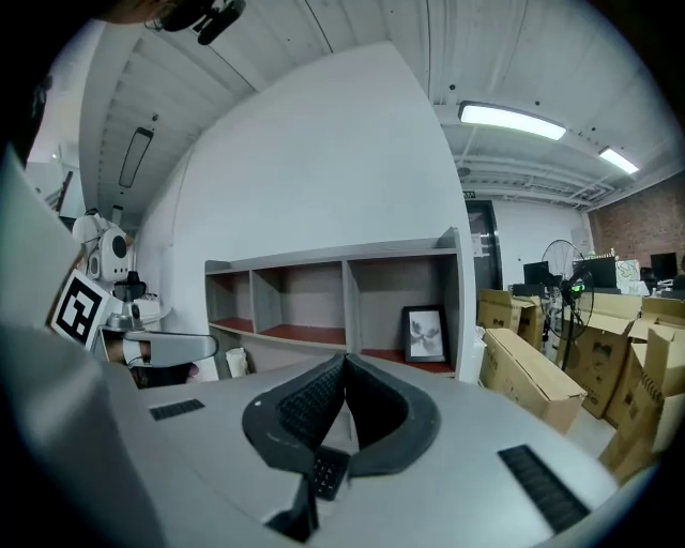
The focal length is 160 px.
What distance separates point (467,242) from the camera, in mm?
About 401 millimeters
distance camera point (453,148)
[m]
About 1.504 meters
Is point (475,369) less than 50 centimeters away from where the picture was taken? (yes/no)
No
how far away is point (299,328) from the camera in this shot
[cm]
About 52.4 centimeters
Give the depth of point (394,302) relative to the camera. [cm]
About 46.0 centimeters
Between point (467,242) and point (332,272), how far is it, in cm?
About 42.4 centimeters
